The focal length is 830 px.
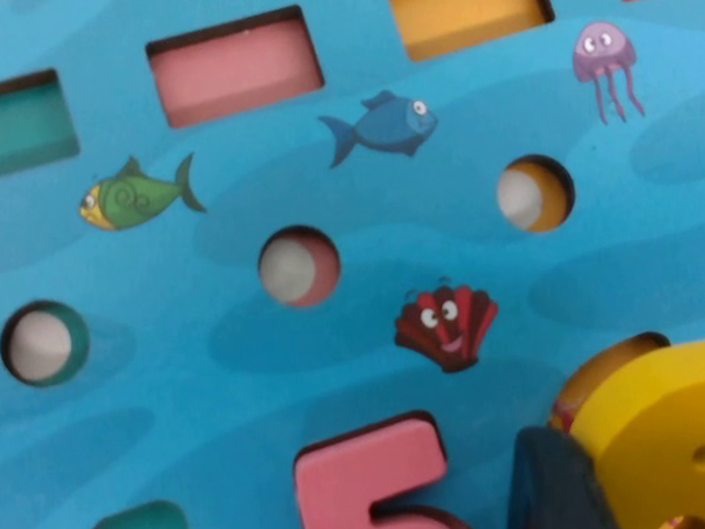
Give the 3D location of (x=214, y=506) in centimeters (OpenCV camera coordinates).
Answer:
(-2.1, 3.6, 12.4)

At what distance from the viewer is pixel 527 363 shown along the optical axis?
13.2 cm

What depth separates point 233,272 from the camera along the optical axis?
13.0 centimetres

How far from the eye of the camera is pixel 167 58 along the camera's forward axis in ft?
0.453

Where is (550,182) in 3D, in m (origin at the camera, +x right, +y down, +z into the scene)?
(0.034, -0.014, 0.141)

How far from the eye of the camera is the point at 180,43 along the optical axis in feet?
0.451

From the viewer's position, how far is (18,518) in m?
0.121

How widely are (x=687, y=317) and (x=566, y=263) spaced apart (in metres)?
0.022

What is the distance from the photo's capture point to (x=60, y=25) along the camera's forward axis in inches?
5.29

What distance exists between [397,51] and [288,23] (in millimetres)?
19

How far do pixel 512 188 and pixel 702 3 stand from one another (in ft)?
0.152

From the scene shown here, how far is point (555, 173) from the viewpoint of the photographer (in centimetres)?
14.1

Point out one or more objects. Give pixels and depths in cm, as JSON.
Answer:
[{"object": "board", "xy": [192, 315], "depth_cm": 12.8}]

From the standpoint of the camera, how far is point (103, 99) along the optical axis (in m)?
0.133

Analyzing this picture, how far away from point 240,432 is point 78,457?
0.024 metres
